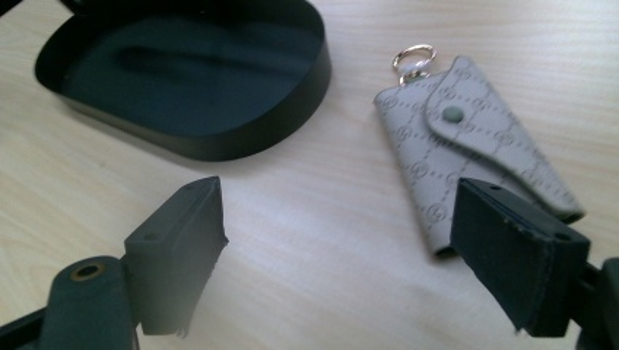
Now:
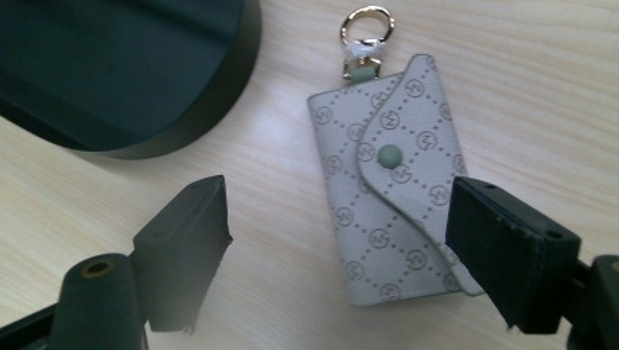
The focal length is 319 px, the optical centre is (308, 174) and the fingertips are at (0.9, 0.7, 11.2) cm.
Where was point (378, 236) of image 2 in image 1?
[455, 178]
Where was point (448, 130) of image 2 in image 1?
[498, 98]
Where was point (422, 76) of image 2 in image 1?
[467, 67]
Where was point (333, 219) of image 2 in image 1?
[408, 179]
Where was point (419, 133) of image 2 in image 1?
[474, 100]
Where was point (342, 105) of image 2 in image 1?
[404, 94]
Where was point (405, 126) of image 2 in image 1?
[460, 96]
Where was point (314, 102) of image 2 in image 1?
[381, 95]
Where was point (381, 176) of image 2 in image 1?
[448, 127]
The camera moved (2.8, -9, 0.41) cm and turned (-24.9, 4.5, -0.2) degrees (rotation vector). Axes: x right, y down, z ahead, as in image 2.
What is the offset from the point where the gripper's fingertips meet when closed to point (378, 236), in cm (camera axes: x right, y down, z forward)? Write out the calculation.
In image 1: (455, 178)
Lens distortion: small
Corrected for the turn = (455, 178) rotated by (24.9, -4.5, 0.2) degrees = (438, 34)
Parallax in y = 34 - 236 = -202 px
Pixels from centre = 34 - 174 = -140 px
Depth = (focal length * move down - pixels from centre * move ahead) / parallax = (319 * (-9) - (-140) * 0.41) / (-202) = (-2871 - (-57.4)) / (-202) = -2813.6 / (-202) = 13.9 cm
Right of the camera = (x - centre x) * depth / focal length = (378 - 308) * 13.9 / 319 = 3.1 cm
Down from the camera = (y - centre y) * depth / focal length = (236 - 174) * 13.9 / 319 = 2.7 cm
Offset = (right, down, depth) - fingertips = (3.1, 2.7, 13.9) - (0.9, 0.7, 11.2) = (2.2, 2.0, 2.7) cm
Between the fingers? no
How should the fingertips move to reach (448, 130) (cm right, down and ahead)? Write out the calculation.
In image 1: (498, 98)
Lens distortion: small
Corrected for the turn = (498, 98) rotated by (24.9, -4.5, 0.2) degrees = (504, -68)
Parallax in y = -68 - 130 = -198 px
Pixels from centre = -68 - 174 = -242 px
Depth = (focal length * move down - pixels from centre * move ahead) / parallax = (319 * (-9) - (-242) * 0.41) / (-198) = (-2871 - (-99.22)) / (-198) = -2771.78 / (-198) = 14.0 cm
Right of the camera = (x - centre x) * depth / focal length = (448 - 308) * 14.0 / 319 = 6.1 cm
Down from the camera = (y - centre y) * depth / focal length = (130 - 174) * 14.0 / 319 = -1.9 cm
Offset = (right, down, depth) - fingertips = (6.1, -1.9, 14.0) - (0.9, 0.7, 11.2) = (5.2, -2.6, 2.8) cm
Between the fingers? no
